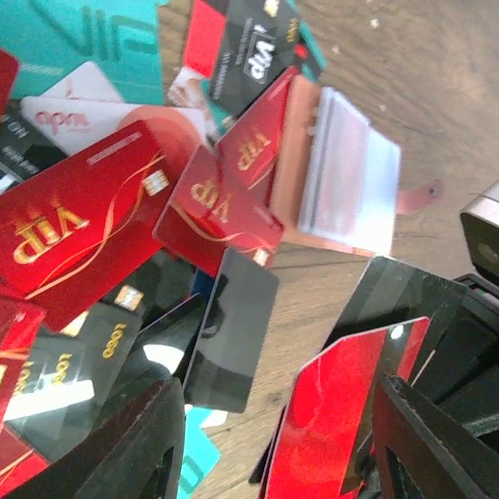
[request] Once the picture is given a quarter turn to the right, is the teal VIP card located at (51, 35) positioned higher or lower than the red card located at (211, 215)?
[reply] higher
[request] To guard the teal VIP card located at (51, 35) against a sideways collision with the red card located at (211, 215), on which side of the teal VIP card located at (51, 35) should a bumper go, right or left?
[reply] right
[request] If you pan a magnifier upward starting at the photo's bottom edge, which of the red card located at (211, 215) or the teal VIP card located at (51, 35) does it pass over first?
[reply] the red card
